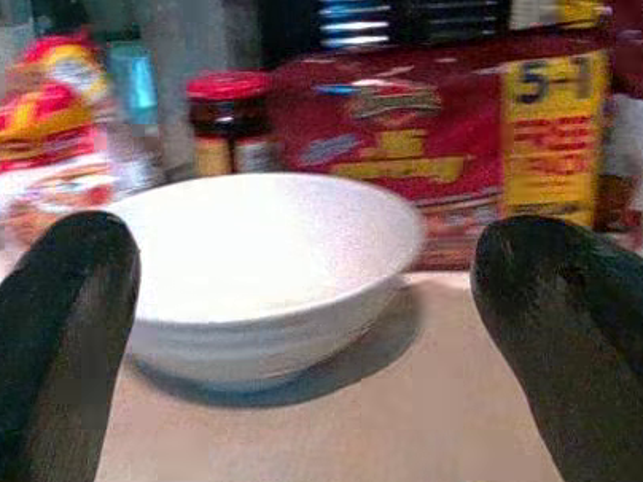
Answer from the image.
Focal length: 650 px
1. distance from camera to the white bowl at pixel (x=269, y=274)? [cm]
Seen from the camera, the white bowl at pixel (x=269, y=274) lies at a depth of 31.6cm.
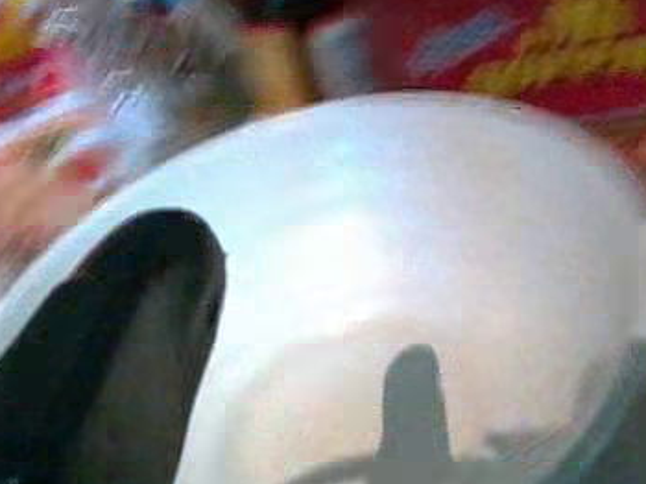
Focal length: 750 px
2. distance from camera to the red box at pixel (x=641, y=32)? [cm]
Seen from the camera, the red box at pixel (x=641, y=32) lies at a depth of 18.6cm.
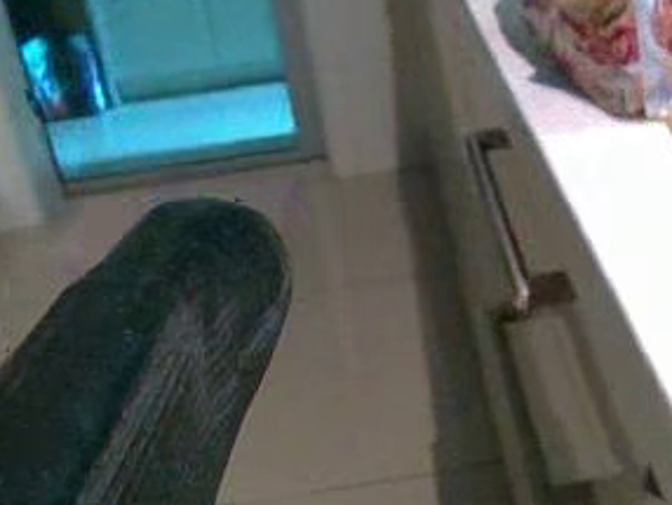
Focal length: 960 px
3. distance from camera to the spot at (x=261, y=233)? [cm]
Seen from the camera, the spot at (x=261, y=233) lies at a depth of 9.8cm.
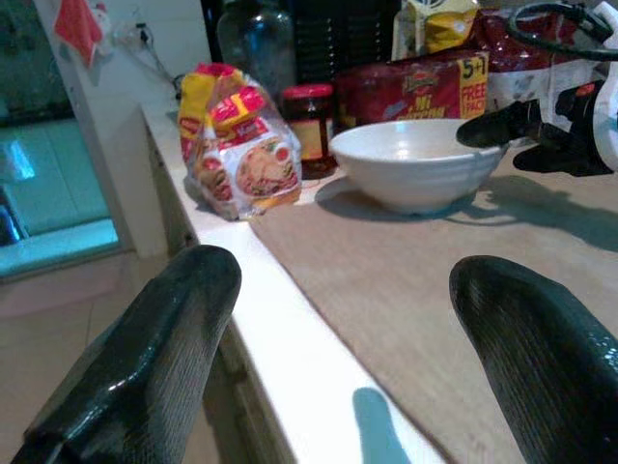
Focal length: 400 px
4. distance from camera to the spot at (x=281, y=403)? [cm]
Seen from the camera, the spot at (x=281, y=403) lies at a depth of 18.9cm.
